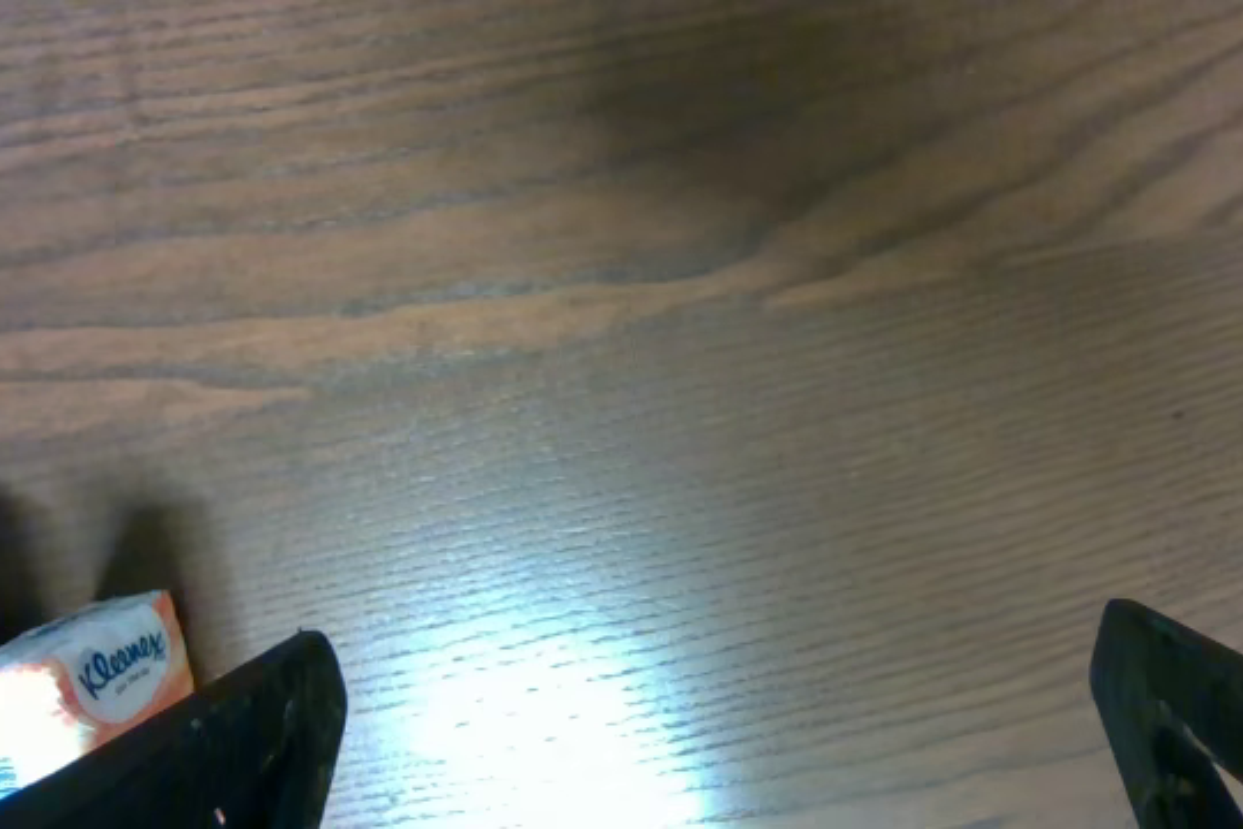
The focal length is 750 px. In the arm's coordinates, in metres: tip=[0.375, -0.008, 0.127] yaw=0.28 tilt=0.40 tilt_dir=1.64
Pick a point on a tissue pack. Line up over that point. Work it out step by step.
Tissue pack: at (72, 678)
Where the gripper would land: (660, 509)
Error right in the picture ≈ -0.141 m
Error up in the picture ≈ -0.031 m
Picture right, in the arm's axes = (cos(yaw), sin(yaw)) = (cos(0.28), sin(0.28)) = (0.961, 0.276)
Picture up, in the arm's axes = (-sin(yaw), cos(yaw)) = (-0.276, 0.961)
Move = error right × picture right + error up × picture up = -0.141 × (0.961, 0.276) + (-0.031) × (-0.276, 0.961) = (-0.127, -0.069) m
Target = tip + move = (0.375, -0.008) + (-0.127, -0.069) = (0.248, -0.077) m
Distance to move = √((-0.127)² + (-0.069)²) = 0.145 m
Lined up already (within 0.02 m)? 0.145 ≥ 0.02, so no
